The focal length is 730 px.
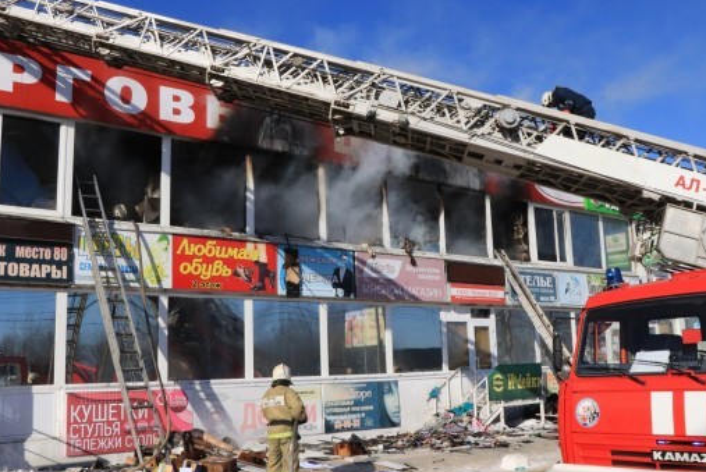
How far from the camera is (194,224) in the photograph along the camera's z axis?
13.0 metres

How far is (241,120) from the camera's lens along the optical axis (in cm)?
1354

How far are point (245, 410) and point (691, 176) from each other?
26.4ft

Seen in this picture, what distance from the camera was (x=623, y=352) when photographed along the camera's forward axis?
576 centimetres

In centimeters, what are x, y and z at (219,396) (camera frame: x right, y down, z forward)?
(-227, 272, 1242)

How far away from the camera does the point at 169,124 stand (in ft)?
41.9

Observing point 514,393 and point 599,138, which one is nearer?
point 599,138

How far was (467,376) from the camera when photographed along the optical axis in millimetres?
16105

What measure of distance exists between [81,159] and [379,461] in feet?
22.5

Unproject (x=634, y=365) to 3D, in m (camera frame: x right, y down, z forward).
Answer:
(2.13, 0.98, 5.47)

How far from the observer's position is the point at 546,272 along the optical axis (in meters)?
18.0

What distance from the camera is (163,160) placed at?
1281 centimetres

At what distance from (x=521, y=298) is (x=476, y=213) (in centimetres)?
231

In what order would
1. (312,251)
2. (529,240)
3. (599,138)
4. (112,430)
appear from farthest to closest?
1. (529,240)
2. (312,251)
3. (112,430)
4. (599,138)

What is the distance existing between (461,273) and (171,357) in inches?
270

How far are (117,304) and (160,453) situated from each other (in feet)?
8.65

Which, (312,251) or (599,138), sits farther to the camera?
(312,251)

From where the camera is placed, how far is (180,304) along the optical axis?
40.7 feet

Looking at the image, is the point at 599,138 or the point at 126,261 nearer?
the point at 599,138

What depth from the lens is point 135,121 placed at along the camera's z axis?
490 inches

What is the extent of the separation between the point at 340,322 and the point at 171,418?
3.83m

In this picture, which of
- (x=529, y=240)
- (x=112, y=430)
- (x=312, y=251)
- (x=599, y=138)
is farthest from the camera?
(x=529, y=240)

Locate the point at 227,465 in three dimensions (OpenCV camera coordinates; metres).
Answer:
(-1.72, 3.15, 10.05)
